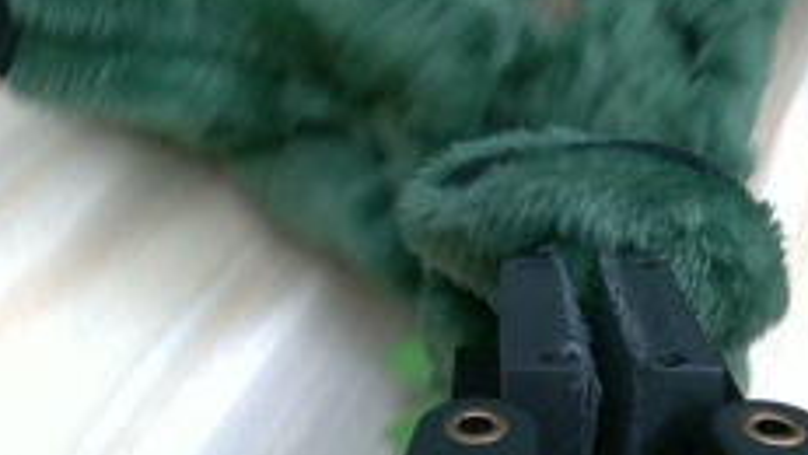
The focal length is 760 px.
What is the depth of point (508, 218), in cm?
11.0
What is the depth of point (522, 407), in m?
0.079
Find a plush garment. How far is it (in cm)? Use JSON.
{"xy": [313, 5], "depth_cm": 15.1}
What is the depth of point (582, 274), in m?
0.102
